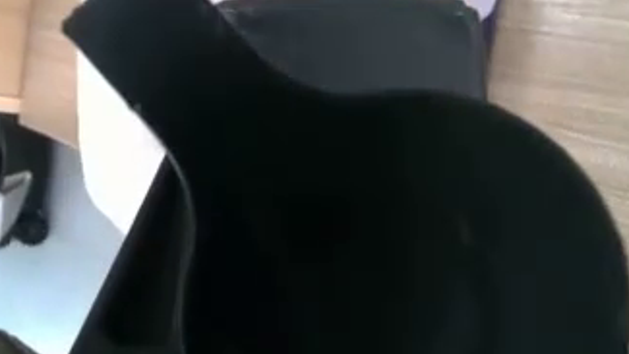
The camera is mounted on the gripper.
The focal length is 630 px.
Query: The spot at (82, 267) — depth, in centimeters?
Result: around 195.0 cm
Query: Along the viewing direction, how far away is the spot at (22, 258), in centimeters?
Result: around 218.9 cm
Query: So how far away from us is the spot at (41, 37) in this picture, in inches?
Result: around 31.4 in
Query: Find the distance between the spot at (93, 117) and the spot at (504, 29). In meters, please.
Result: around 0.357 m
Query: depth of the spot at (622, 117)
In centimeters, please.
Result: around 36.4 cm
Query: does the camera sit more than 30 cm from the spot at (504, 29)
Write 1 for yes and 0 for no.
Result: 1
